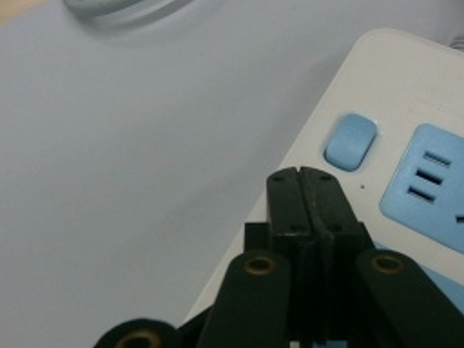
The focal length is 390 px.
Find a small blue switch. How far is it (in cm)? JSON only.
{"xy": [352, 136], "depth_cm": 12.3}
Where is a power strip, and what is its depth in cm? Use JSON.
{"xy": [434, 129], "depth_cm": 12.2}
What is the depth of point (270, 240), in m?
0.079
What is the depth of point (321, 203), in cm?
8.6
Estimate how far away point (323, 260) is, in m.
0.076
